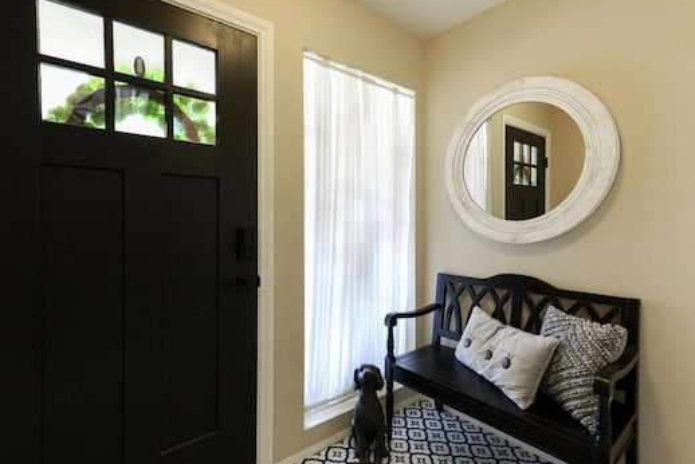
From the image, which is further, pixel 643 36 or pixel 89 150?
pixel 643 36

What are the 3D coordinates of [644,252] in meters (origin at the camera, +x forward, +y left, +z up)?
(1.60, -1.32, -0.09)

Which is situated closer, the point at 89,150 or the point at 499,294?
the point at 89,150

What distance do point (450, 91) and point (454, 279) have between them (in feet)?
4.02

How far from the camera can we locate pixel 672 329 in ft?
5.01

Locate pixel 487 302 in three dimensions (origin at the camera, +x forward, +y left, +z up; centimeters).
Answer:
(212, -83, -42)

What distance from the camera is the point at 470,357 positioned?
6.09ft

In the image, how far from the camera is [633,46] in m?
1.60

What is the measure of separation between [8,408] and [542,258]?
7.62ft

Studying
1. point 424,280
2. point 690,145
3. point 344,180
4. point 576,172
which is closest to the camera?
point 690,145

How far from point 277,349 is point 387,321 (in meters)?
0.62

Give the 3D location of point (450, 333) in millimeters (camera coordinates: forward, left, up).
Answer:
(2191, -629, -622)

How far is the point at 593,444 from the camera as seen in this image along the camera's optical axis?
1.29m

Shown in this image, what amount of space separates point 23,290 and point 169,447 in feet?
2.73

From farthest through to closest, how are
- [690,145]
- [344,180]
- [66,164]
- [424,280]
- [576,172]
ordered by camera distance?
[424,280]
[344,180]
[576,172]
[690,145]
[66,164]

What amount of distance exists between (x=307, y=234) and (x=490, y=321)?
1.08m

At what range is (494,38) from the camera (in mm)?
2096

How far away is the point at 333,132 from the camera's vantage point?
2037 mm

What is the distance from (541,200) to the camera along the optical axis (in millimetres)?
1912

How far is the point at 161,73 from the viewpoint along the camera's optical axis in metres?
1.41

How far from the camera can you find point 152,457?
142cm

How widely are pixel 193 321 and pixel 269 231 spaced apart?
51 centimetres

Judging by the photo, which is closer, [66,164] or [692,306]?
[66,164]
